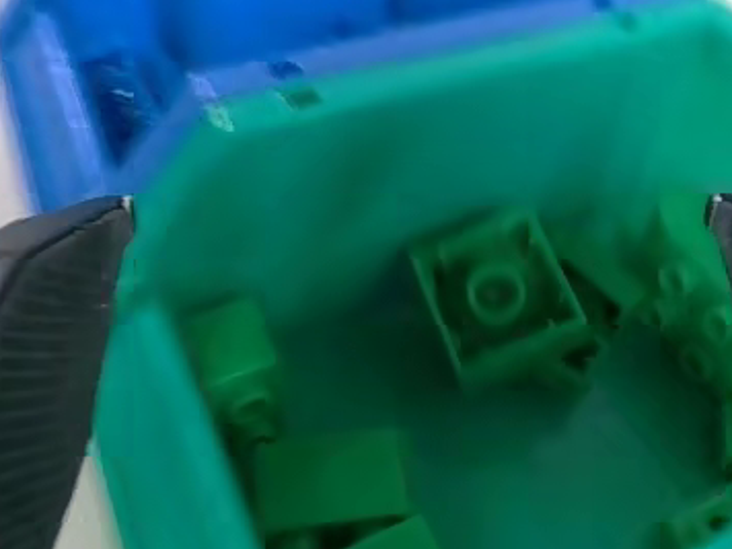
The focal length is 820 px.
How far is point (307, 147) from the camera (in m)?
0.174
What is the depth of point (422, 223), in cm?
20.6
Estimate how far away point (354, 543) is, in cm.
15.8
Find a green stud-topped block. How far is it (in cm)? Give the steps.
Location: (504, 305)
Edge pixels: (470, 224), (532, 370)
Size in pixels = √((532 − 470)² + (370 − 224)²) = 159 px
Physical size ≈ 3.9 cm
Depth = focal length × physical size / size in pixels = 820 × 3.9 / 159 = 20.1 cm
